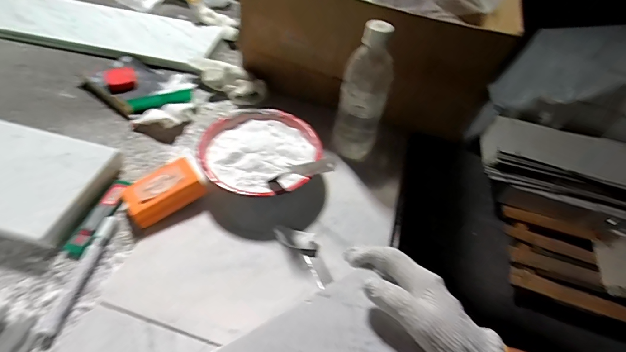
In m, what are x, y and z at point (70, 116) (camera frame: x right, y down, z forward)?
(-0.408, -0.100, 0.590)

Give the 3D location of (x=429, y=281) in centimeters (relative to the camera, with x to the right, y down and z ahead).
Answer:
(10.8, 9.8, 32.6)

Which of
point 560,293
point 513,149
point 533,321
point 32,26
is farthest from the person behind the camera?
point 513,149

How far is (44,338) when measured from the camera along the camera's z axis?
0.371m

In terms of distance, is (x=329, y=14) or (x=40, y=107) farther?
(x=40, y=107)

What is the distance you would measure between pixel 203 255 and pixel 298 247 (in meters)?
0.119

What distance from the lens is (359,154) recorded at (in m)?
0.567

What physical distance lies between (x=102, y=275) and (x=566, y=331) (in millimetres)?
1454

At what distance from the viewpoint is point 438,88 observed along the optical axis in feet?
1.910

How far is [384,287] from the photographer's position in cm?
30.9

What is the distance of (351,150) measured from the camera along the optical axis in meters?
0.570

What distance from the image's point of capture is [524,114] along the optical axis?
1355mm

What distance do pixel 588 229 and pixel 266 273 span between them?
133.1 centimetres

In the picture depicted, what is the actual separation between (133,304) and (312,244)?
0.217 metres

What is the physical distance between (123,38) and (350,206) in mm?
587

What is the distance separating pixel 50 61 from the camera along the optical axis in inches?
26.63

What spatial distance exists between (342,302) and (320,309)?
2.3cm

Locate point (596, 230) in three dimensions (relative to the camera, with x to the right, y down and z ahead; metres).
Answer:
(1.005, 0.193, 1.244)

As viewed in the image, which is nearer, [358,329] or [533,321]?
[358,329]

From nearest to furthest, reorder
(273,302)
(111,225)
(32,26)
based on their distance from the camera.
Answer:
(273,302), (111,225), (32,26)

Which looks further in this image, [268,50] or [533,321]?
[533,321]

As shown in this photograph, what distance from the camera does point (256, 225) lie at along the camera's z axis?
479 mm

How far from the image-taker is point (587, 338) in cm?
120.5
